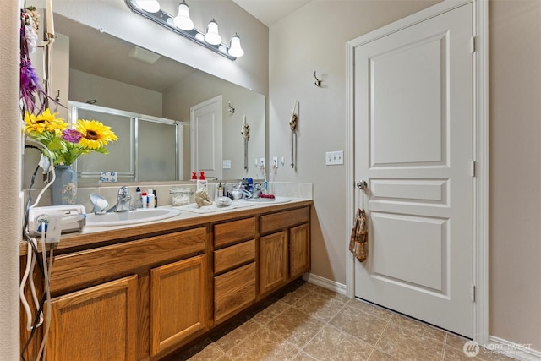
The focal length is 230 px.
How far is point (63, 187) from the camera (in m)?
1.123
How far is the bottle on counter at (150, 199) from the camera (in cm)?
150.0
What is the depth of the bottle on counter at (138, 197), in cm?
148.3
